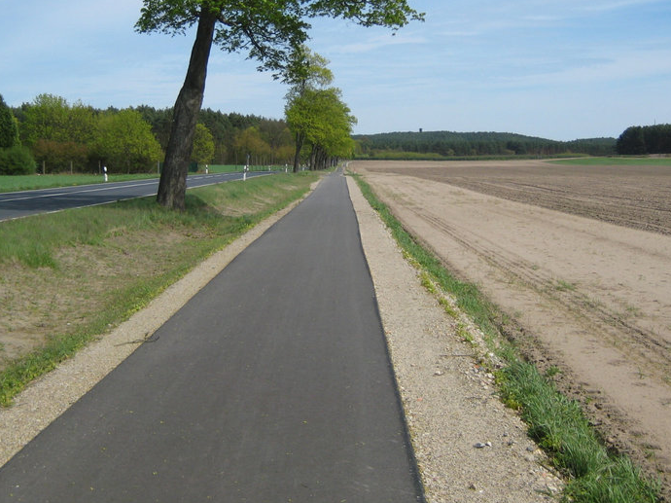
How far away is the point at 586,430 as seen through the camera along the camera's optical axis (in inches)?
207

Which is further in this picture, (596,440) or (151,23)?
(151,23)

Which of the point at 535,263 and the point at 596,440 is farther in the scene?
the point at 535,263

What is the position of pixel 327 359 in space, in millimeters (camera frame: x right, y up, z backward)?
(-84, -1044, -6486)

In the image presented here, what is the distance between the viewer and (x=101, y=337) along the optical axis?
7.27 metres

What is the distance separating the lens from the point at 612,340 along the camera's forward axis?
7933 mm

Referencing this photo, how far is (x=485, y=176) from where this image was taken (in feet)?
233

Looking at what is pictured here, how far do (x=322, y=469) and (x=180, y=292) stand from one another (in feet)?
19.7

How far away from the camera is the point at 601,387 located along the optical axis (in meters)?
6.36

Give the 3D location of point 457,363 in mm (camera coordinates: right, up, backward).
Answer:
(1235, -1127, -6809)

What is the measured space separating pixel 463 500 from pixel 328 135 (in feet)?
231

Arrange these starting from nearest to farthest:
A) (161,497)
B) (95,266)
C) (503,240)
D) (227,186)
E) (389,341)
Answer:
(161,497) < (389,341) < (95,266) < (503,240) < (227,186)

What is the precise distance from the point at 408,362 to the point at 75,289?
232 inches

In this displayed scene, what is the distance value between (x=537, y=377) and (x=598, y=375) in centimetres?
75

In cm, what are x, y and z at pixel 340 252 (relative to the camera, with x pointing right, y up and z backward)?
(11, -1, -1401)

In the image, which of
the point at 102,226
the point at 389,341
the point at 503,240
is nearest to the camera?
the point at 389,341

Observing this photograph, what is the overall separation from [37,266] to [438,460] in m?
7.90

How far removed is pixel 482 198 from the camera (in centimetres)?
3633

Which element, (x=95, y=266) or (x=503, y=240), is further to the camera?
(x=503, y=240)

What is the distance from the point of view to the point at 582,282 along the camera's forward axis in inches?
456

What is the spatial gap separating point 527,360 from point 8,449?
5.10 metres

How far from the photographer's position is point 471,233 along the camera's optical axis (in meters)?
19.8

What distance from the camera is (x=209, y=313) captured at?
8.32 m
